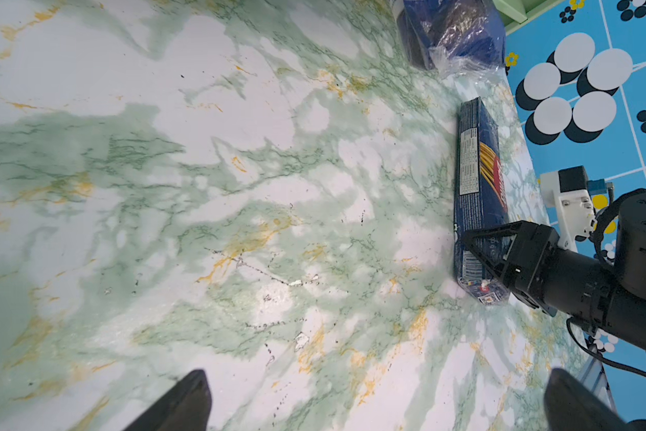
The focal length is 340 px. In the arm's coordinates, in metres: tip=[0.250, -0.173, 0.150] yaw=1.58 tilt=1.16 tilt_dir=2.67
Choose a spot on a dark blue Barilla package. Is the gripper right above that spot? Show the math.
Dark blue Barilla package: at (479, 195)
Spot straight below the gripper: (180, 386)
Gap right in the picture ~ 0.287 m
Gap up in the picture ~ 0.195 m
Picture right, in the arm's axes = (cos(yaw), sin(yaw)) = (cos(1.58), sin(1.58)) = (-0.009, 1.000)
Picture up, in the arm's axes = (-sin(yaw), cos(yaw)) = (-1.000, -0.009)
Move = gap right * picture right + gap up * picture up = 0.287 * (-0.009, 1.000) + 0.195 * (-1.000, -0.009) = (-0.198, 0.285) m
Goal = tip + move = (0.250, -0.173) + (-0.198, 0.285) = (0.052, 0.112) m
Distance to move = sqrt((-0.198)**2 + 0.285**2) = 0.347 m
Lined up (within 0.02 m)? 0.347 >= 0.02, so no
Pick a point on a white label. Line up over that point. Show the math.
White label: at (468, 137)
Spot straight below the gripper: (180, 386)
Gap right in the picture ~ 0.302 m
Gap up in the picture ~ 0.288 m
Picture right, in the arm's axes = (cos(yaw), sin(yaw)) = (cos(1.58), sin(1.58)) = (-0.009, 1.000)
Picture up, in the arm's axes = (-sin(yaw), cos(yaw)) = (-1.000, -0.009)
Move = gap right * picture right + gap up * picture up = 0.302 * (-0.009, 1.000) + 0.288 * (-1.000, -0.009) = (-0.291, 0.299) m
Goal = tip + move = (0.250, -0.173) + (-0.291, 0.299) = (-0.041, 0.126) m
Distance to move = sqrt((-0.291)**2 + 0.299**2) = 0.417 m
Lined up before moving (within 0.02 m)? 0.417 >= 0.02, so no
